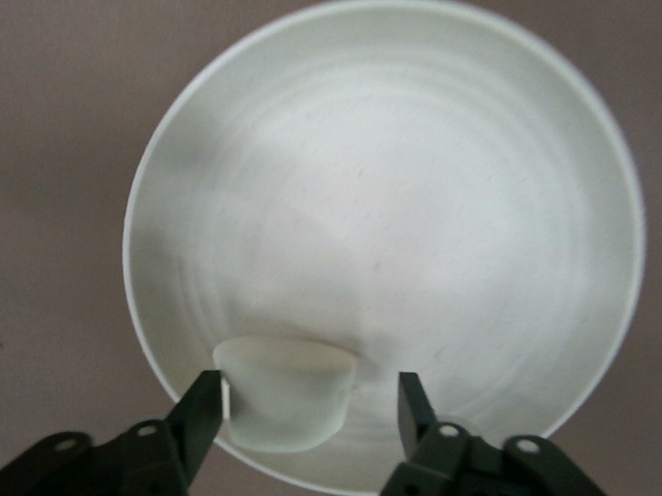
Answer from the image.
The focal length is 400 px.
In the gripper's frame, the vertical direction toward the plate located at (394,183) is up.
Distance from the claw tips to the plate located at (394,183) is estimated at 97 mm.
